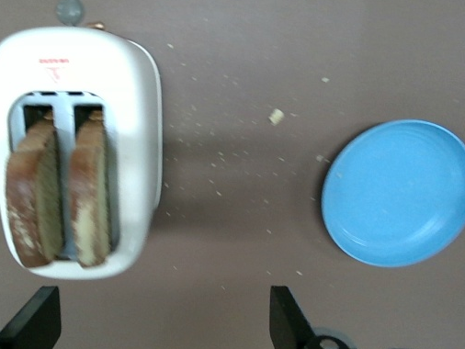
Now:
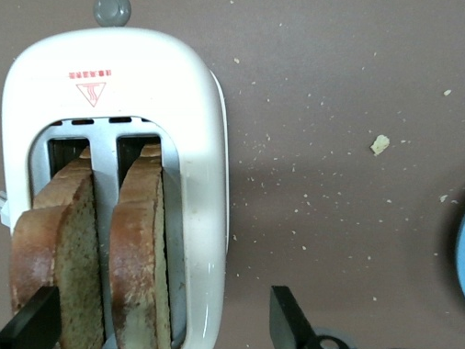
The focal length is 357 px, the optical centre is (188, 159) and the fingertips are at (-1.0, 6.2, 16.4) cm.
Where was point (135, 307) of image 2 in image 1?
[84, 209]
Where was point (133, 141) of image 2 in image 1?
[85, 108]
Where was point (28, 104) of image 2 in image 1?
[9, 79]
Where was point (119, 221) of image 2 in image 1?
[75, 158]
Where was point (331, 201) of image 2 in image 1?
[239, 158]
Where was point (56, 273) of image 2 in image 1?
[34, 191]
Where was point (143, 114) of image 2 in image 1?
[92, 90]
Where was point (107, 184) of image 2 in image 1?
[65, 137]
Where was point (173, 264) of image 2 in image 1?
[111, 193]
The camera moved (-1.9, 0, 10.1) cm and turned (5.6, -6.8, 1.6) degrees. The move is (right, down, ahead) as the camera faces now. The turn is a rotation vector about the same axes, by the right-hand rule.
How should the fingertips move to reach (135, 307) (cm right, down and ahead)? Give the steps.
In image 1: (84, 209)
Lens distortion: small
Corrected for the turn = (84, 209) rotated by (-5.6, 6.8, -1.6) degrees = (129, 246)
Disparity in y = 246 - 307 = -61 px
Pixels from centre = 246 - 159 = 87 px
Depth = (focal length * move down - pixels from centre * move ahead) / disparity = (357 * 0 - 87 * 10.1) / (-61) = (0 - 878.7) / (-61) = -878.7 / (-61) = 14.4 cm
Right of the camera = (x - centre x) * depth / focal length = (135 - 188) * 14.4 / 357 = -2.1 cm
Down from the camera = (y - centre y) * depth / focal length = (307 - 159) * 14.4 / 357 = 6.0 cm
Offset = (right, down, depth) - fingertips = (-2.1, 6.0, 14.4) - (-1.0, 6.2, 16.4) = (-1.1, -0.2, -2.0) cm
If I closed now, would that point be between the fingertips? yes
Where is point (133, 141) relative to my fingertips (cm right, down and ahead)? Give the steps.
In image 1: (85, 108)
Lens distortion: small
Corrected for the turn = (85, 108) rotated by (-5.6, 6.8, -1.6) degrees = (129, 146)
Disparity in y = 146 - 141 = 5 px, too small to triangulate
Depth by eye: about 21.3 cm
Right of the camera = (x - centre x) * depth / focal length = (133 - 188) * 21.3 / 357 = -3.3 cm
Down from the camera = (y - centre y) * depth / focal length = (141 - 159) * 21.3 / 357 = -1.1 cm
Offset = (right, down, depth) - fingertips = (-3.3, -1.1, 21.3) - (-1.0, 6.2, 16.4) = (-2.3, -7.3, 4.9) cm
If I closed now, would that point be between the fingertips? no
